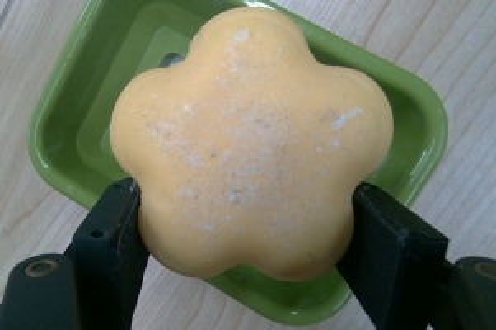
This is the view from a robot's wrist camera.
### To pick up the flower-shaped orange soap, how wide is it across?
5.4 cm

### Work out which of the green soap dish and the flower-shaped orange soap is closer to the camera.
the flower-shaped orange soap

